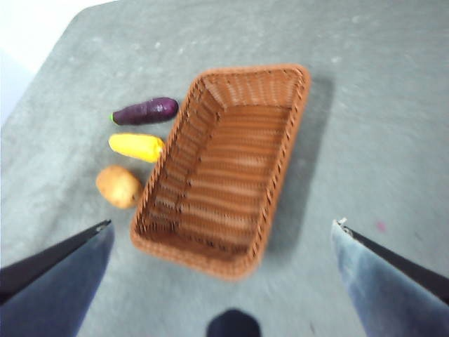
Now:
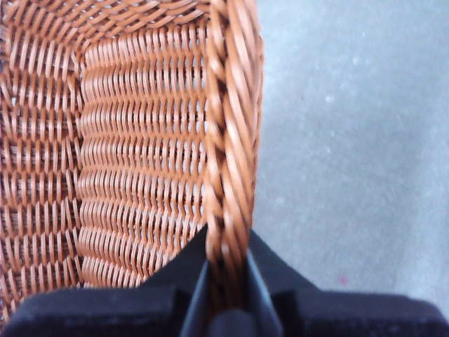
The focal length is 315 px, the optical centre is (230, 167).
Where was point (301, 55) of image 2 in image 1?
[303, 29]
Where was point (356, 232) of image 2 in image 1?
[384, 176]
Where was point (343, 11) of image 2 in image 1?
out of view
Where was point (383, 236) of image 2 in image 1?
[415, 174]
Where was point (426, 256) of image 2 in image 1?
out of view
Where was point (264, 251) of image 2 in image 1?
on the gripper
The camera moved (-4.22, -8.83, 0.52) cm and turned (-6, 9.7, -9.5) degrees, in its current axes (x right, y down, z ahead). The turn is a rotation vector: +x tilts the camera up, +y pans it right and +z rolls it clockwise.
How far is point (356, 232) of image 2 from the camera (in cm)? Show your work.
In image 1: (384, 176)
Lens distortion: small
Corrected for the turn = (384, 176) rotated by (6, -9.7, 9.5) degrees = (322, 163)
Shift in y = 163 - 232 = -69 px
Pixels from centre = 163 - 167 = -4 px
Depth = (focal length * move down - pixels from centre * move ahead) / shift = (315 * (-8.83) - (-4) * 0.52) / (-69) = (-2781.45 - (-2.08)) / (-69) = -2779.37 / (-69) = 40.3 cm
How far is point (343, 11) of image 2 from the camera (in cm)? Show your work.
In image 1: out of view, so can't triangulate
Depth ≈ 55.2 cm
